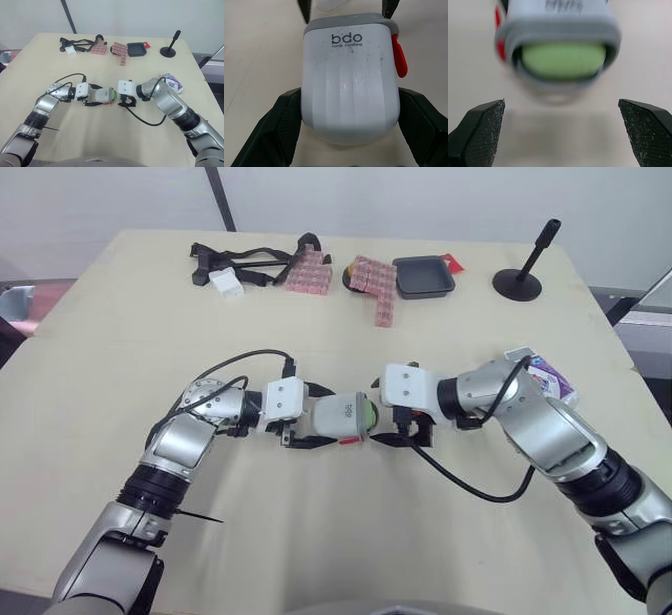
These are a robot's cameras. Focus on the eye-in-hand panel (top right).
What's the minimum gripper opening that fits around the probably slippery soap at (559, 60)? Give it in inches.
0.8 in.

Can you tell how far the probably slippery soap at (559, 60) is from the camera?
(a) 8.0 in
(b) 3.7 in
b

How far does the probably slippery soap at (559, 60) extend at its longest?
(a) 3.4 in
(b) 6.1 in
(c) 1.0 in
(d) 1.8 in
d

